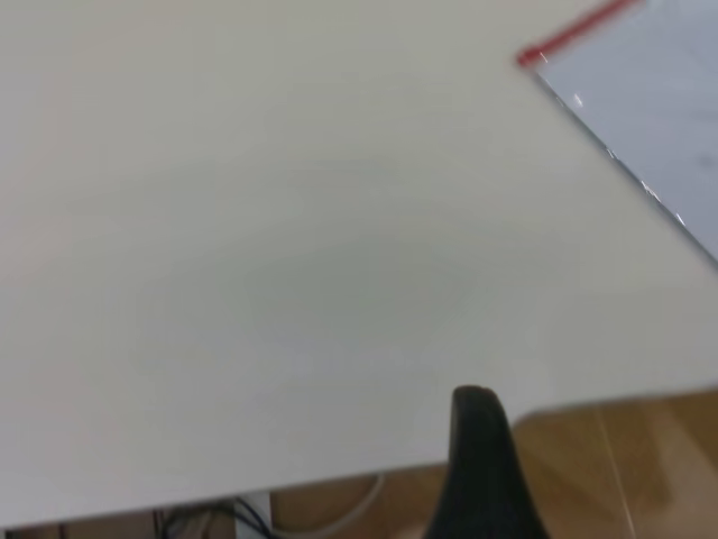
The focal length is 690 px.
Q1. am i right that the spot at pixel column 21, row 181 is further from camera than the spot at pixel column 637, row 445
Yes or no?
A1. No.

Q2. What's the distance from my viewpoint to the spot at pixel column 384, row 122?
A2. 53.8 centimetres.

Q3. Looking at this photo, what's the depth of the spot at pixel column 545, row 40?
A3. 56.3 centimetres.

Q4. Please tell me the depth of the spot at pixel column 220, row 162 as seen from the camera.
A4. 52.7 centimetres.

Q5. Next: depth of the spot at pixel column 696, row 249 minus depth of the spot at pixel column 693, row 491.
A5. -74.5 centimetres.

